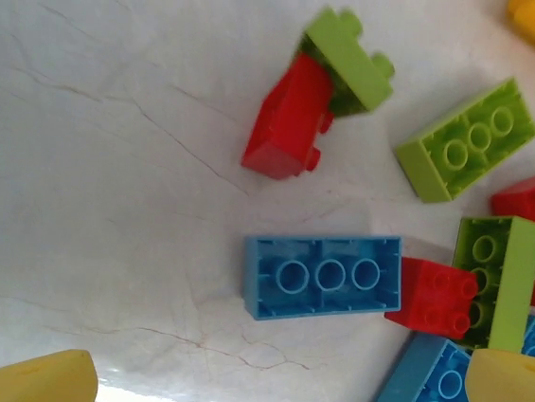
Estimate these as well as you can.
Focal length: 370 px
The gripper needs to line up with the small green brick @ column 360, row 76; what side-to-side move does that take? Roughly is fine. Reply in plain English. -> Maybe 2 centimeters to the right.
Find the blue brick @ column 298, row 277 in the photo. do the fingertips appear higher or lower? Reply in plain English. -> The fingertips are lower in the photo.
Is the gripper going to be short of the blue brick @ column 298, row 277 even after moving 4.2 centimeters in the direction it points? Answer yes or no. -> yes
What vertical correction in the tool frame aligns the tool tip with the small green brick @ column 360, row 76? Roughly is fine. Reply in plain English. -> 6 centimeters up in the tool frame.
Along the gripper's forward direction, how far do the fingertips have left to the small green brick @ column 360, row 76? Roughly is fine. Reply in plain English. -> 5 centimeters or so.
